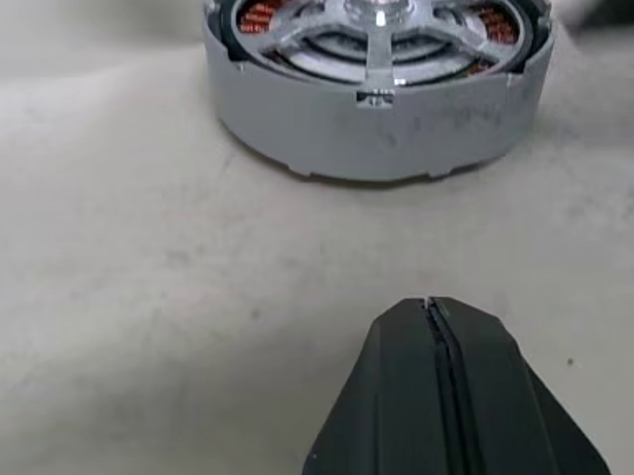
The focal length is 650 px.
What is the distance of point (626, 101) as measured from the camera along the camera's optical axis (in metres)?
0.195

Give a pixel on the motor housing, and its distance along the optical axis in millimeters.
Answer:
(373, 116), 149 millimeters

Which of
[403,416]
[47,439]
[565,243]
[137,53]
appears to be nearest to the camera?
[403,416]

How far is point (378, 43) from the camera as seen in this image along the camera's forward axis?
17.2 centimetres

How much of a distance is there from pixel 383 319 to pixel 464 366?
0.070ft

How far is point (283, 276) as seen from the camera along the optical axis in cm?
14.5

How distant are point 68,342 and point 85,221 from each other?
1.45 inches

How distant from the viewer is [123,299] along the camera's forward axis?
14.0 centimetres

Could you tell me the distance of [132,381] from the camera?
0.409 ft

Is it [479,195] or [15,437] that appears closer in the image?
[15,437]

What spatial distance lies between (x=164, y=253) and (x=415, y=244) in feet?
0.188

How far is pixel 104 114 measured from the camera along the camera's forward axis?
195 millimetres

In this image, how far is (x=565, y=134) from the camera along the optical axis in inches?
7.24

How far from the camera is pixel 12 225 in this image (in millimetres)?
159

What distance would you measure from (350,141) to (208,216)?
39mm

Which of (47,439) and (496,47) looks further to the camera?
(496,47)

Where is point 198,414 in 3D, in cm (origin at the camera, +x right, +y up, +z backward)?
(-2.1, -3.2, -11.9)

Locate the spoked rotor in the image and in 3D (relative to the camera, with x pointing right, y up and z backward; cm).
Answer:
[377,12], at (1.7, 6.2, -18.2)

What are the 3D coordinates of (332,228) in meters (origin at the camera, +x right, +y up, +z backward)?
(0.004, 0.002, -0.157)
